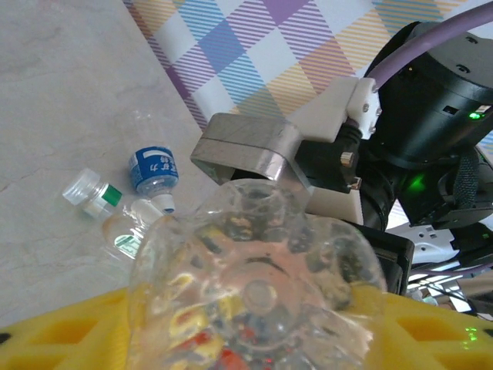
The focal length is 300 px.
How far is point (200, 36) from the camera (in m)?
0.717
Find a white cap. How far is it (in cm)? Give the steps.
Pixel: (79, 189)
Endpoints: (69, 200), (94, 172)
Span in pixels = √((94 - 69)² + (200 - 172)²) = 38 px
True span ≈ 3.9 cm
Distance = focal length · true span / span in pixels = 300 · 3.9 / 38 = 30.8 cm
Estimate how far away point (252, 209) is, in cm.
7.3
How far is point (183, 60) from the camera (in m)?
0.745
